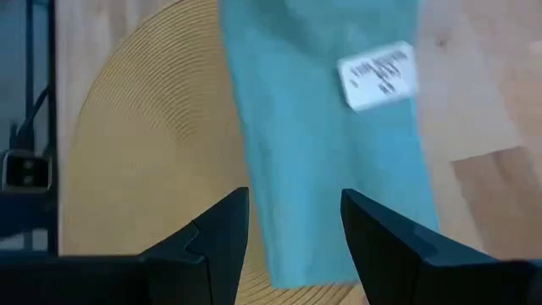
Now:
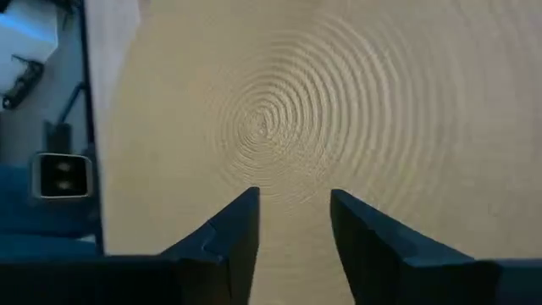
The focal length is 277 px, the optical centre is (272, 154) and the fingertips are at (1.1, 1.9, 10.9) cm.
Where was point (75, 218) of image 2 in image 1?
[34, 211]
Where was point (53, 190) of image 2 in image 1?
[18, 183]
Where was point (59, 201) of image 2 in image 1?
[23, 192]
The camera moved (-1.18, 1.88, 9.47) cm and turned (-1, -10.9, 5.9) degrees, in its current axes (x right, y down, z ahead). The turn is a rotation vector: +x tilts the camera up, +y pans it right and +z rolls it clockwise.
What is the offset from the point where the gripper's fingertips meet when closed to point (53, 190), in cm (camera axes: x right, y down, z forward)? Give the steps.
Same point in image 1: (18, 183)
Lens distortion: small
Without the rotation = (18, 183) rotated by (1, 10.9, -5.9) degrees = (105, 195)
Parallax in x = 105 − 53 = 52 px
Pixels from centre = 105 − 272 = -167 px
Depth = (focal length × move right − pixels from centre × move ahead) ÷ parallax = (277 × (-1.18) − (-167) × 9.47) ÷ 52 = (-326.86 − (-1581.49)) ÷ 52 = 1254.63 ÷ 52 = 24.1 cm
Right of the camera ≈ -19.3 cm
Down from the camera ≈ 3.1 cm
Offset = (right, down, depth) − fingertips = (-19.3, 3.1, 24.1) − (1.1, 1.9, 10.9) = (-20.4, 1.2, 13.2) cm
Between the fingers? no
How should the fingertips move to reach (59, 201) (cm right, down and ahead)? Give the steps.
Same point in image 1: (23, 192)
Lens distortion: small
Without the rotation = (23, 192) rotated by (1, 10.9, -5.9) degrees = (110, 202)
Parallax in x = 110 − 59 = 51 px
Pixels from centre = 110 − 272 = -162 px
Depth = (focal length × move right − pixels from centre × move ahead) ÷ parallax = (277 × (-1.18) − (-162) × 9.47) ÷ 51 = (-326.86 − (-1534.14)) ÷ 51 = 1207.28 ÷ 51 = 23.7 cm
Right of the camera ≈ -18.5 cm
Down from the camera ≈ 4.0 cm
Offset = (right, down, depth) − fingertips = (-18.5, 4.0, 23.7) − (1.1, 1.9, 10.9) = (-19.6, 2.1, 12.8) cm
Between the fingers? no
